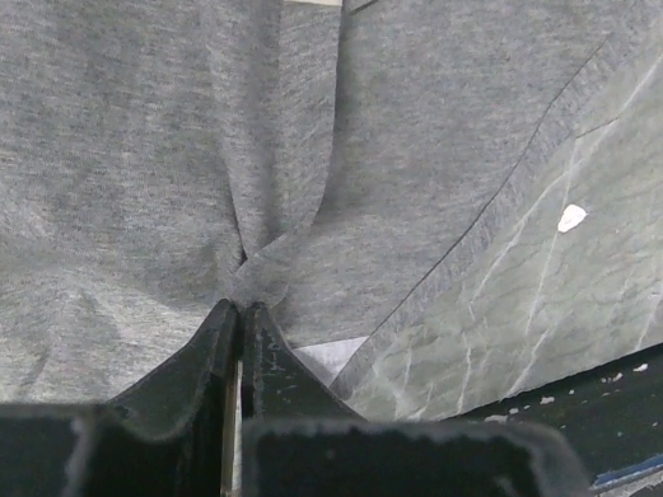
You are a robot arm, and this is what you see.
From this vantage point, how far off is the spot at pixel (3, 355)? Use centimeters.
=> The depth is 17.2cm.
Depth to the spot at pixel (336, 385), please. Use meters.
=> The camera is 0.207m from the spot at pixel (336, 385).
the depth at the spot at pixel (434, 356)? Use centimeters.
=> Roughly 21.3cm from the viewpoint.
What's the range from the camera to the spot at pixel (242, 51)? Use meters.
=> The camera is 0.141m from the spot at pixel (242, 51).
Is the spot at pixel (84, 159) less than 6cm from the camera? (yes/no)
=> no
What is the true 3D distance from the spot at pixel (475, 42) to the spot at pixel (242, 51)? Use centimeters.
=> It's about 6.6cm.
